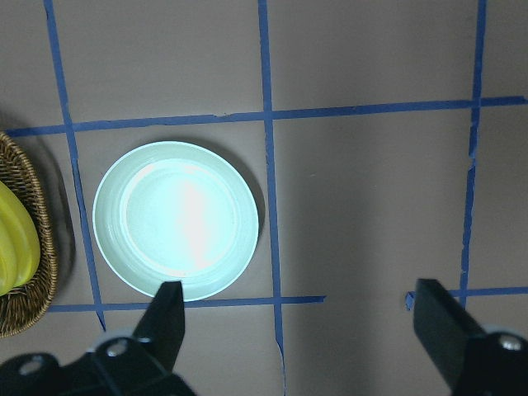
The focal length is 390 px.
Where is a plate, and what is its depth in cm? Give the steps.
Position in the image: (175, 214)
Edge pixels: (93, 209), (257, 231)
Size in pixels = √((257 - 93)² + (231 - 209)²) = 165 px
True size ≈ 19.7 cm
Distance from the camera = focal length × true size / size in pixels = 390 × 19.7 / 165 = 46.6 cm
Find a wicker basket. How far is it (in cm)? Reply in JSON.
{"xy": [26, 303], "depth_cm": 49.2}
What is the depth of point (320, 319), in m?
0.508
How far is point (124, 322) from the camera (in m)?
0.516
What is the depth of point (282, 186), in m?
0.467
